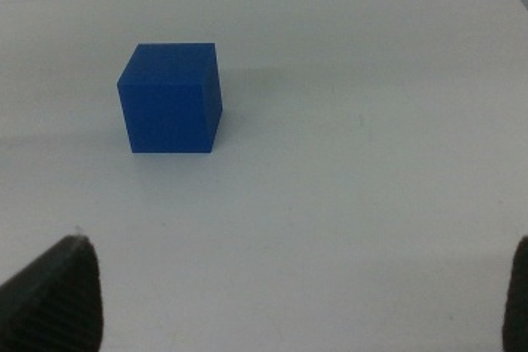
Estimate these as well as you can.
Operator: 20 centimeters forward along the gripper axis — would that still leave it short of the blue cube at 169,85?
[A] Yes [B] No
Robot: A
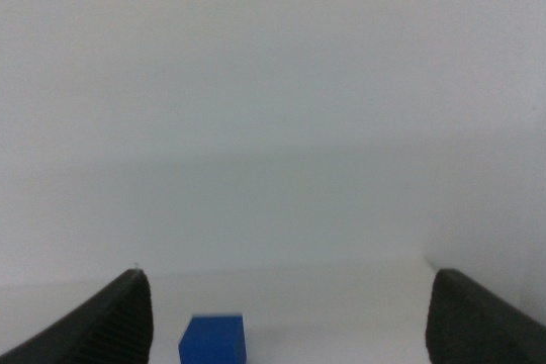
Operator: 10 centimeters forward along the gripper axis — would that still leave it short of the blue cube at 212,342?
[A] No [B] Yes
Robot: B
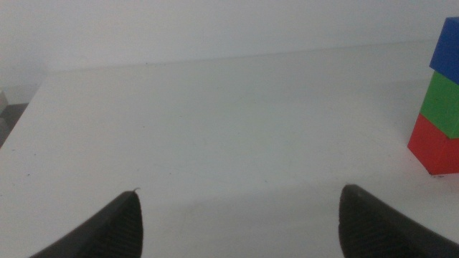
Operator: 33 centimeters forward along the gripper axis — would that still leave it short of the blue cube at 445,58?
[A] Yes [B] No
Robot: B
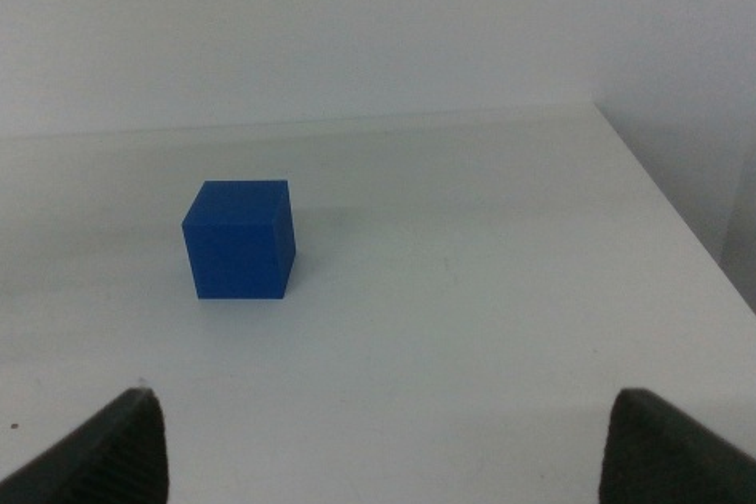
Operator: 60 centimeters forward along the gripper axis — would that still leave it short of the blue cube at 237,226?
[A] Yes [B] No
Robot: B
